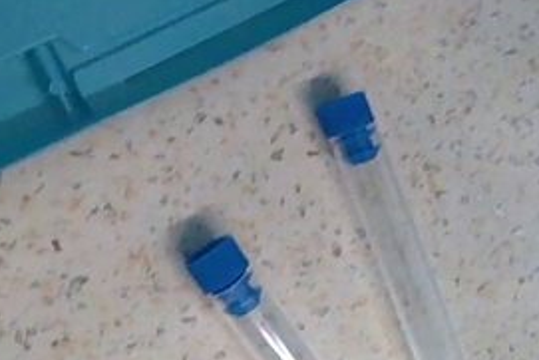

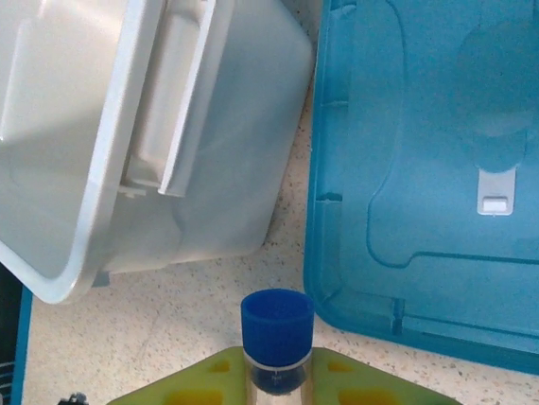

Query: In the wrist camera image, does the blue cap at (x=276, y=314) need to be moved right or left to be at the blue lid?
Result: right
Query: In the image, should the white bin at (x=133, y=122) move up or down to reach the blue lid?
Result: down
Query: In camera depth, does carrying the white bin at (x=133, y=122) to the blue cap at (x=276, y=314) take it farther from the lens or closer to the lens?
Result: closer
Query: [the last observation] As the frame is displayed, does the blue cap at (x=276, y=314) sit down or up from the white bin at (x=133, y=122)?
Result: down
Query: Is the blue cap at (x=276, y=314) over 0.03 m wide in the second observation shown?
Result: no
